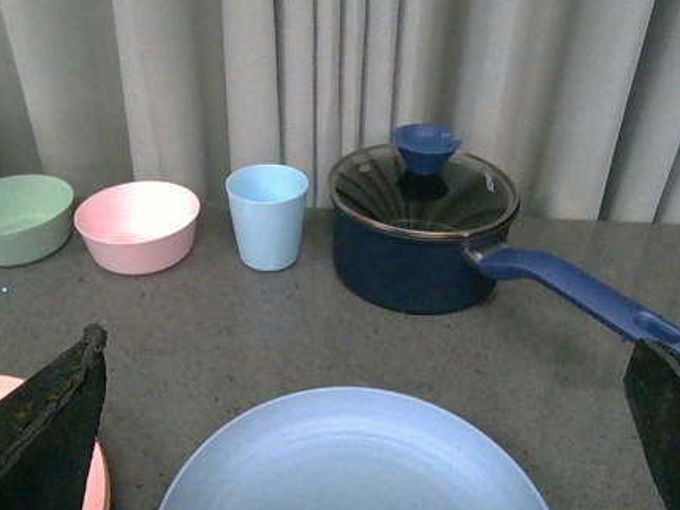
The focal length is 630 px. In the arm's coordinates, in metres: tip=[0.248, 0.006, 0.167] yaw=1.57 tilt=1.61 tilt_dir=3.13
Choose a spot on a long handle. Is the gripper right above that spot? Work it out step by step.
Long handle: at (503, 263)
Going straight down, the gripper lands: below the image
Offset right in the image ≈ 0.133 m
Offset up in the image ≈ 0.320 m
Image right, in the arm's axes = (cos(yaw), sin(yaw)) = (cos(1.57), sin(1.57)) = (0.001, 1.000)
Image up, in the arm's axes = (-sin(yaw), cos(yaw)) = (-1.000, 0.001)
Move = offset right * image right + offset up * image up = 0.133 * (0.001, 1.000) + 0.320 * (-1.000, 0.001) = (-0.320, 0.133) m
Goal = tip + move = (0.248, 0.006) + (-0.320, 0.133) = (-0.072, 0.139) m
Distance to move = sqrt((-0.320)^2 + 0.133^2) = 0.347 m
Lined up (within 0.02 m)? 0.347 >= 0.02, so no
